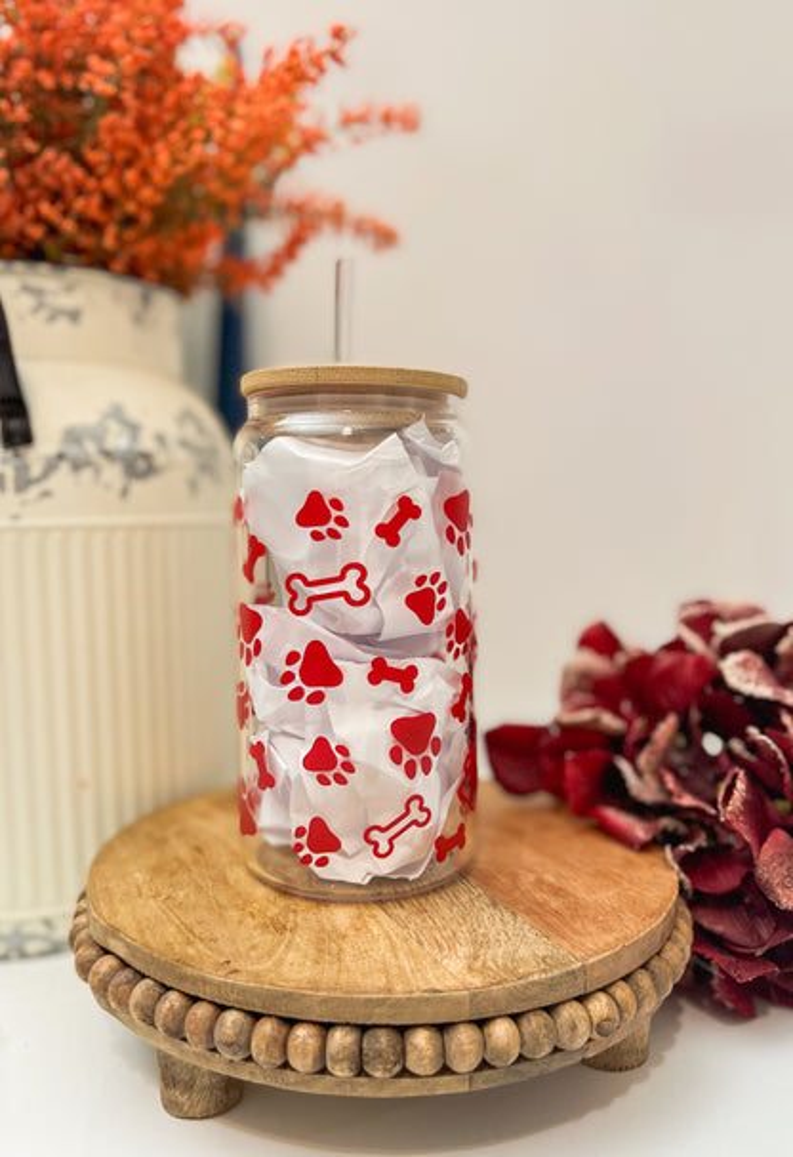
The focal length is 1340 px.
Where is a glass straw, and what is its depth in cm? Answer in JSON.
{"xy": [344, 309], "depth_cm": 48.1}
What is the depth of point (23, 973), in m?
0.480
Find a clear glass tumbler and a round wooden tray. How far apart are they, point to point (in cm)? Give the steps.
Clear glass tumbler: at (353, 631), depth ~ 41.0 cm
Round wooden tray: at (382, 967), depth ~ 37.2 cm
Offset across the image ~ 9.2 cm
Depth offset = 41.0 - 37.2 = 3.8 cm
Distance = sqrt(offset across the image**2 + depth offset**2) = sqrt(9.2**2 + 3.8**2) = 10.0 cm
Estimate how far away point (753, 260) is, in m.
0.603
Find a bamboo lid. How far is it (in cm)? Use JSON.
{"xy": [351, 378], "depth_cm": 40.0}
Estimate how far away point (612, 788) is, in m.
0.491
